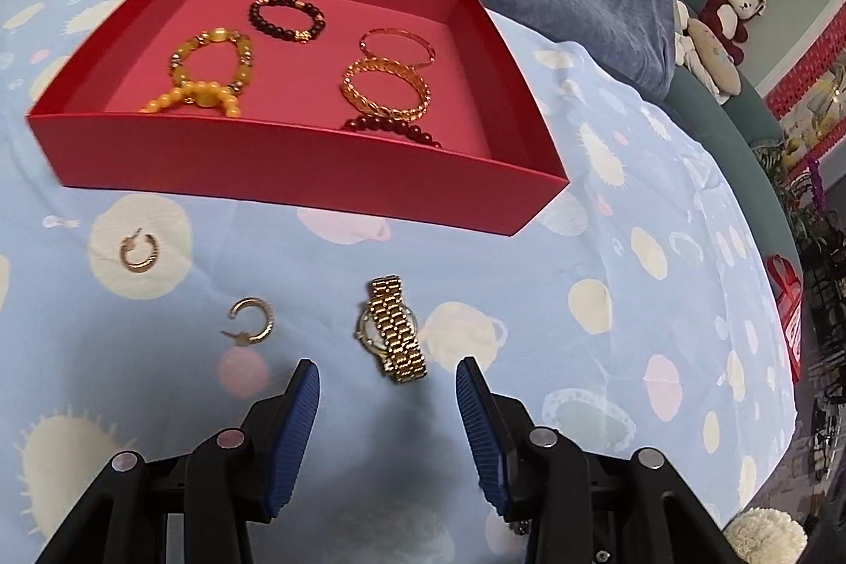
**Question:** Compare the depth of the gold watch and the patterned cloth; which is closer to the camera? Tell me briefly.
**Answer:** The gold watch, by the look of it.

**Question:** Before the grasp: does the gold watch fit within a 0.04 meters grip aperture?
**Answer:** Yes

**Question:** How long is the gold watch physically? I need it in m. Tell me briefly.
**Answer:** Probably 0.043 meters.

